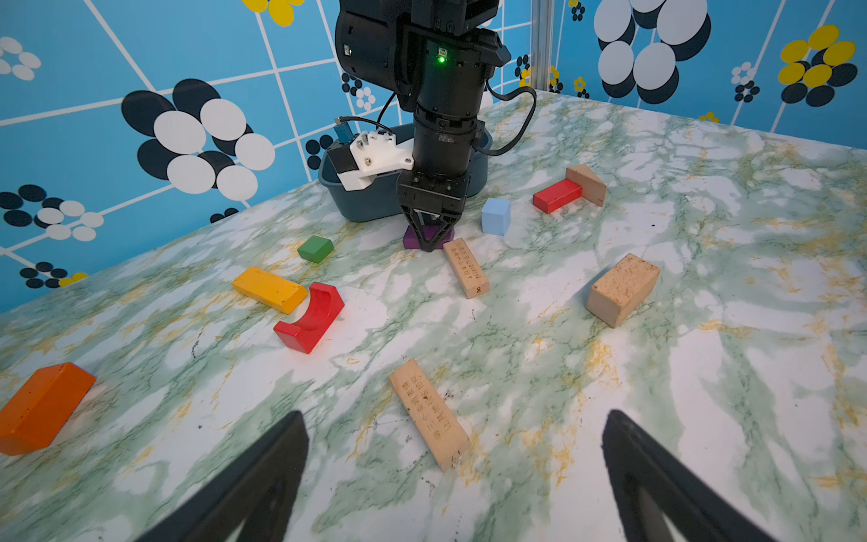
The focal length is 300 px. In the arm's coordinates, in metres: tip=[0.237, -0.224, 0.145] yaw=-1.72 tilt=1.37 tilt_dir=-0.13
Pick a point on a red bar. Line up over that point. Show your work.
Red bar: at (564, 193)
Going straight down, the gripper lands at: (477, 535)
Offset right in the image ≈ 0.141 m
Offset up in the image ≈ 0.312 m
Image right, in the arm's axes = (cos(yaw), sin(yaw)) = (cos(-1.72), sin(-1.72)) = (-0.149, -0.989)
Image up, in the arm's axes = (-sin(yaw), cos(yaw)) = (0.989, -0.149)
Move = offset right × image right + offset up × image up = 0.141 × (-0.149, -0.989) + 0.312 × (0.989, -0.149) = (0.288, -0.186) m
Target = tip + move = (0.237, -0.224) + (0.288, -0.186) = (0.525, -0.410) m
Distance to move = √(0.288² + (-0.186)²) = 0.343 m
Already lined up (within 0.02 m)? 0.343 ≥ 0.02, so no
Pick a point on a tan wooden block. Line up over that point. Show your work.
Tan wooden block: at (447, 439)
Going straight down, the gripper lands at: (477, 535)
Offset right in the image ≈ -0.016 m
Offset up in the image ≈ 0.044 m
Image right, in the arm's axes = (cos(yaw), sin(yaw)) = (cos(-1.72), sin(-1.72)) = (-0.149, -0.989)
Image up, in the arm's axes = (-sin(yaw), cos(yaw)) = (0.989, -0.149)
Move = offset right × image right + offset up × image up = -0.016 × (-0.149, -0.989) + 0.044 × (0.989, -0.149) = (0.046, 0.009) m
Target = tip + move = (0.237, -0.224) + (0.046, 0.009) = (0.283, -0.215) m
Distance to move = √(0.046² + 0.009²) = 0.047 m
Already lined up (within 0.02 m)? 0.047 ≥ 0.02, so no
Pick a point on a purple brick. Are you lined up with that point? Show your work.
Purple brick: at (411, 243)
Going straight down, the gripper lands at: (477, 535)
Offset right in the image ≈ -0.059 m
Offset up in the image ≈ 0.257 m
Image right, in the arm's axes = (cos(yaw), sin(yaw)) = (cos(-1.72), sin(-1.72)) = (-0.149, -0.989)
Image up, in the arm's axes = (-sin(yaw), cos(yaw)) = (0.989, -0.149)
Move = offset right × image right + offset up × image up = -0.059 × (-0.149, -0.989) + 0.257 × (0.989, -0.149) = (0.263, 0.020) m
Target = tip + move = (0.237, -0.224) + (0.263, 0.020) = (0.500, -0.204) m
Distance to move = √(0.263² + 0.020²) = 0.264 m
Lined up (within 0.02 m)? 0.264 ≥ 0.02, so no
